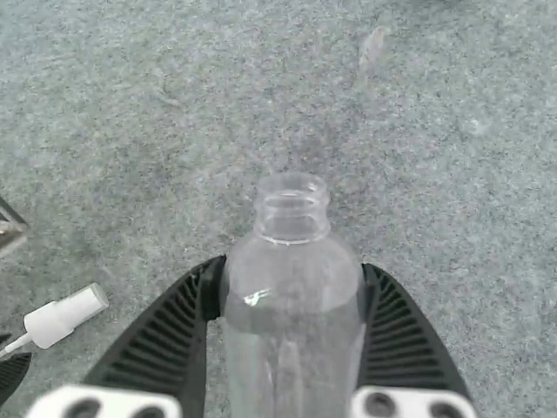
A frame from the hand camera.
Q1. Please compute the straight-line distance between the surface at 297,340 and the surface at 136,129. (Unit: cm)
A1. Around 24.0 centimeters, point to point.

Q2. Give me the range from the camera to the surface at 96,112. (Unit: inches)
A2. Its depth is about 12.2 inches.

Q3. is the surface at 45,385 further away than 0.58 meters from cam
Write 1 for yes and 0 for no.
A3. 0

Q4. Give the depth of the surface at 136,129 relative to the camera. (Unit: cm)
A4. The surface at 136,129 sits about 30.2 centimeters away.

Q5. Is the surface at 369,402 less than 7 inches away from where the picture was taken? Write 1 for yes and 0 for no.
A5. 1

